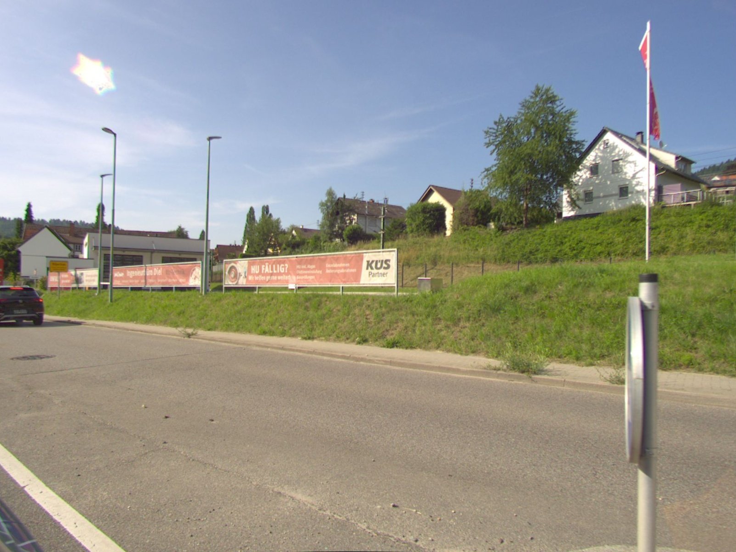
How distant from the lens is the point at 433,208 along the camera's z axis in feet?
195

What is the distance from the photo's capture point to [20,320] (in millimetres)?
10318

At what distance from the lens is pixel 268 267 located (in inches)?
617

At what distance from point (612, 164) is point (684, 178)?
24.3 feet

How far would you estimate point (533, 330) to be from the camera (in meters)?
7.42

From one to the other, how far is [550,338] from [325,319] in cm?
534

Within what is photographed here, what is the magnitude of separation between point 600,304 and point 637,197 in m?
42.9

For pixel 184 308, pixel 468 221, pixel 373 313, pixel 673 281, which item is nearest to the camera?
pixel 673 281

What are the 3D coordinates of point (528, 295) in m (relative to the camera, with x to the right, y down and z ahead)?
(3.35, 0.40, 9.73)

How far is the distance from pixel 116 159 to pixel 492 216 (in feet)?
150

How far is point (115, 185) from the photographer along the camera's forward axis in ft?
68.5

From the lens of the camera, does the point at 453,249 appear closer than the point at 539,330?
No

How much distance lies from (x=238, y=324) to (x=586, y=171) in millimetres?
47906

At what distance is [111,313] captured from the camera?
13.2 metres

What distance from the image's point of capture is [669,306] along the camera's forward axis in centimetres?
827

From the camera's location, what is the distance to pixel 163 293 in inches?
671

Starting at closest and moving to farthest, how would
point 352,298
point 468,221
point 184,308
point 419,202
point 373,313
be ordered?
point 373,313 < point 352,298 < point 184,308 < point 468,221 < point 419,202

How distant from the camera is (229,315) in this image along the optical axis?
12.7 metres

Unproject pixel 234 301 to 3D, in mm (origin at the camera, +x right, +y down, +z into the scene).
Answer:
(-4150, 783, 14158)

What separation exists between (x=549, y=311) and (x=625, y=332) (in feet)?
4.70

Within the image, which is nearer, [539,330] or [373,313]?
[539,330]

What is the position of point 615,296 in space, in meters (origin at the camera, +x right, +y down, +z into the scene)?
(4.76, 0.39, 8.99)

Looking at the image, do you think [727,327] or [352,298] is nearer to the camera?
[727,327]
